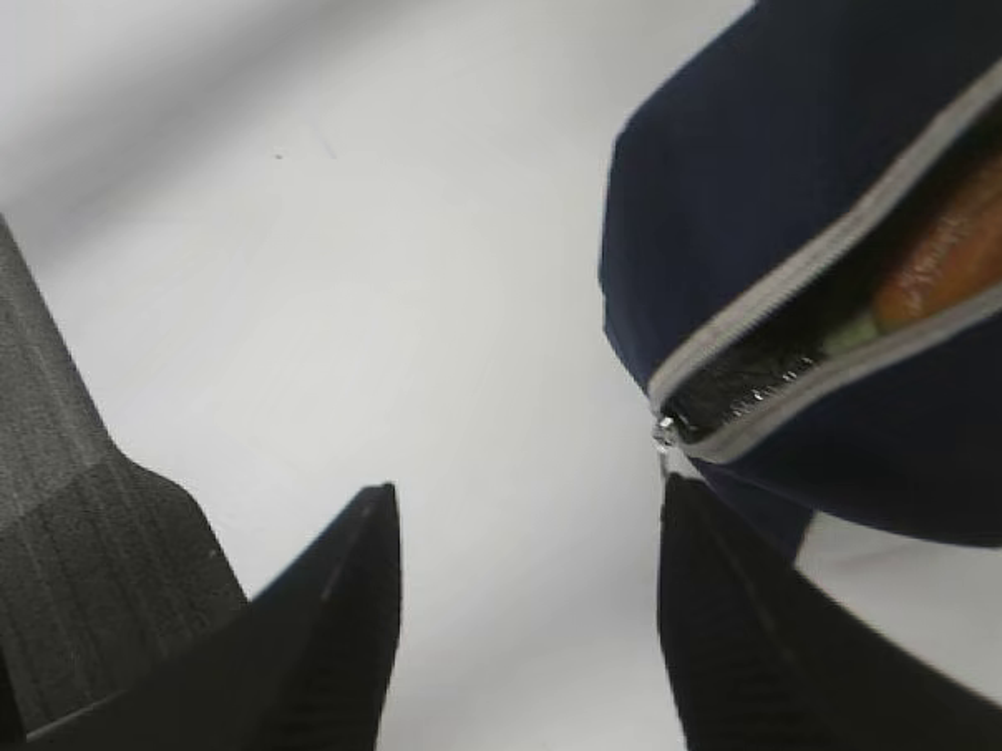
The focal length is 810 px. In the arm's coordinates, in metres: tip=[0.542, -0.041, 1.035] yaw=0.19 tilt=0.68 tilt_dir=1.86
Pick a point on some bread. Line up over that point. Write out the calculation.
Bread: at (979, 224)
Going straight down, the gripper lands at: (567, 563)
Offset right in the picture ≈ 0.139 m
Offset up in the picture ≈ 0.103 m
Picture right, in the arm's axes = (cos(yaw), sin(yaw)) = (cos(0.19), sin(0.19)) = (0.982, 0.189)
Picture up, in the arm's axes = (-sin(yaw), cos(yaw)) = (-0.189, 0.982)
Move = offset right * picture right + offset up * picture up = 0.139 * (0.982, 0.189) + 0.103 * (-0.189, 0.982) = (0.117, 0.127) m
Target = tip + move = (0.542, -0.041) + (0.117, 0.127) = (0.659, 0.086) m
Distance to move = sqrt(0.117^2 + 0.127^2) = 0.173 m
Lined up already (within 0.02 m)? 0.173 >= 0.02, so no
